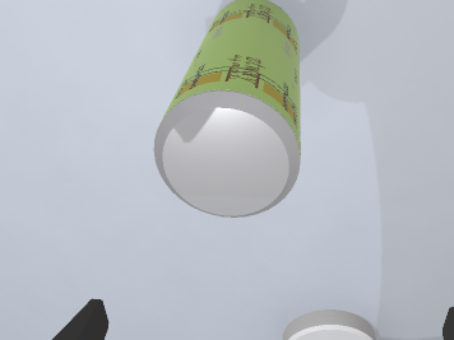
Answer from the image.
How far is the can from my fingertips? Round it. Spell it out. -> seven centimetres
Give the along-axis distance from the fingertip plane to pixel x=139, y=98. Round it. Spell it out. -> twenty centimetres
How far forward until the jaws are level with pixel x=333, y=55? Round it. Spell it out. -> twenty centimetres
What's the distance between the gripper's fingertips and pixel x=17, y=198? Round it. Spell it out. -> thirty-one centimetres
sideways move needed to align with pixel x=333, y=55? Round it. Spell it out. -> three centimetres to the right
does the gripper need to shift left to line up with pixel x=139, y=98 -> yes
